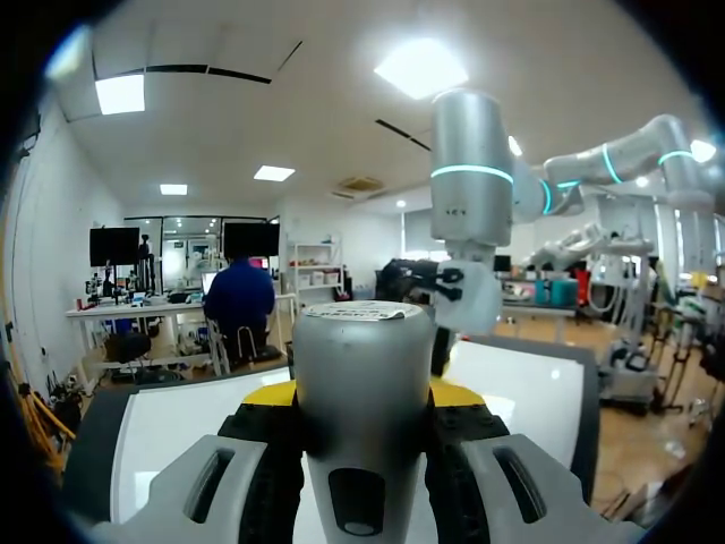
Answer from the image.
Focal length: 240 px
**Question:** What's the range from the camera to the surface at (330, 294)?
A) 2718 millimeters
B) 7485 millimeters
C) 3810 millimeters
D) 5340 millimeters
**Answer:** D) 5340 millimeters

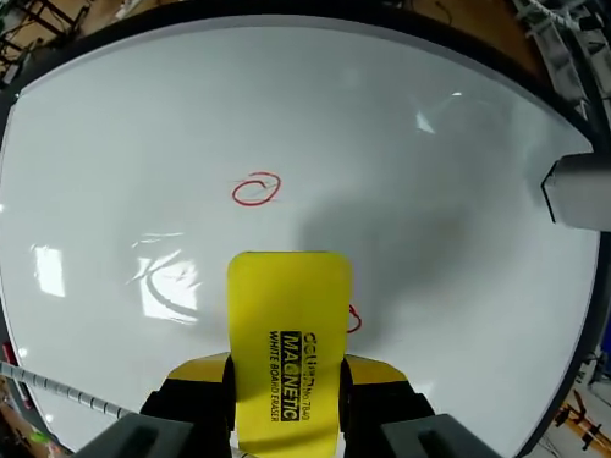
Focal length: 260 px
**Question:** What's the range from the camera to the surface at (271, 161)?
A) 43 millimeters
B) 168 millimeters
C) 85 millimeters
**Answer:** B) 168 millimeters

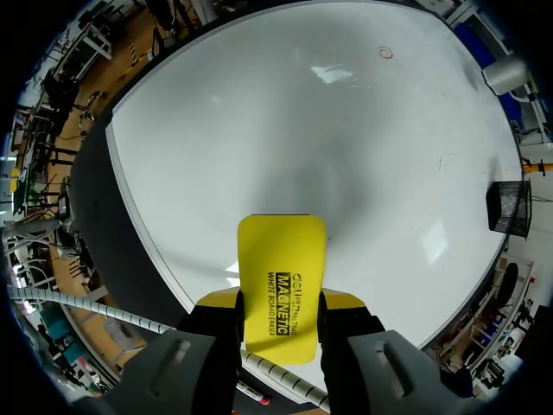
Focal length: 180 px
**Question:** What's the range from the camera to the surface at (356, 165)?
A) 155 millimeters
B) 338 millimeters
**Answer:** A) 155 millimeters

